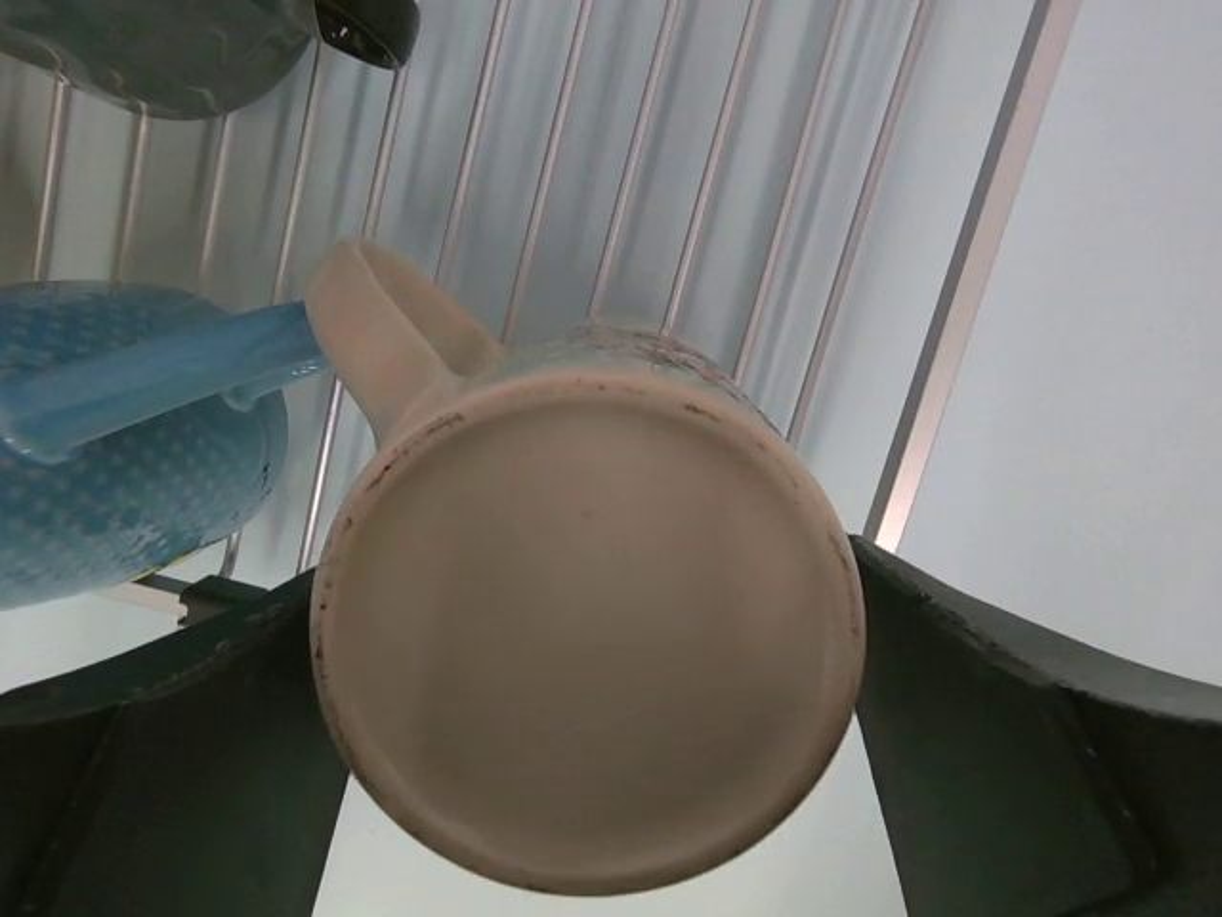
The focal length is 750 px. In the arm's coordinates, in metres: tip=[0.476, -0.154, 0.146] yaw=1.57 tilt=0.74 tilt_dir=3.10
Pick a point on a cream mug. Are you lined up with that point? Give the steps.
Cream mug: pixel (592, 650)
Spot straight below the gripper: (608, 552)
Error right in the image ≈ -0.003 m
Error up in the image ≈ -0.002 m
Image right, in the arm's axes = (cos(yaw), sin(yaw)) = (cos(1.57), sin(1.57)) = (0.001, 1.000)
Image up, in the arm's axes = (-sin(yaw), cos(yaw)) = (-1.000, 0.001)
Move = error right × image right + error up × image up = -0.003 × (0.001, 1.000) + (-0.002) × (-1.000, 0.001) = (0.002, -0.003) m
New position = tip + move = (0.476, -0.154) + (0.002, -0.003) = (0.478, -0.157) m
Length of the move = √(0.002² + (-0.003)²) = 0.004 m
Lined up (within 0.02 m)? 0.004 < 0.02, so yes
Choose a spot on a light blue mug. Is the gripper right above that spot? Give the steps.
Light blue mug: pixel (115, 457)
Spot straight below the gripper: (608, 552)
Error right in the image ≈ -0.106 m
Error up in the image ≈ 0.019 m
Image right, in the arm's axes = (cos(yaw), sin(yaw)) = (cos(1.57), sin(1.57)) = (0.001, 1.000)
Image up, in the arm's axes = (-sin(yaw), cos(yaw)) = (-1.000, 0.001)
Move = error right × image right + error up × image up = -0.106 × (0.001, 1.000) + 0.019 × (-1.000, 0.001) = (-0.019, -0.106) m
New position = tip + move = (0.476, -0.154) + (-0.019, -0.106) = (0.457, -0.260) m
Length of the move = √((-0.019)² + (-0.106)²) = 0.108 m
Lined up (within 0.02 m)? 0.108 ≥ 0.02, so no
